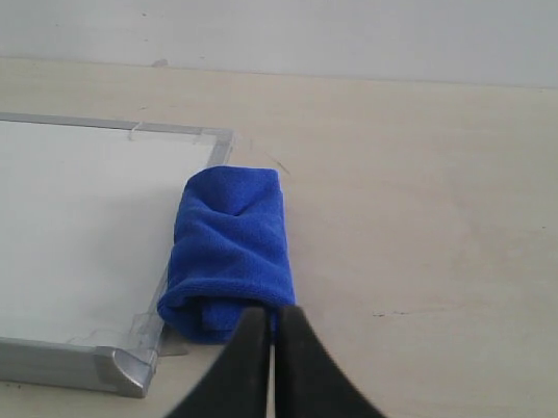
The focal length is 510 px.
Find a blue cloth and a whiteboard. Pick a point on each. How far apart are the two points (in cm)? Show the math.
Blue cloth: pixel (229, 265), depth ~ 30.2 cm
Whiteboard: pixel (62, 205), depth ~ 43.2 cm
Offset across the image ~ 15.6 cm
Depth offset = 43.2 - 30.2 = 13.0 cm
Distance = sqrt(offset across the image**2 + depth offset**2) = sqrt(15.6**2 + 13.0**2) = 20.3 cm
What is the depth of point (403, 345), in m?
0.321
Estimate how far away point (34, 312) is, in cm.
34.0
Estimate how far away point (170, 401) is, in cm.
29.2
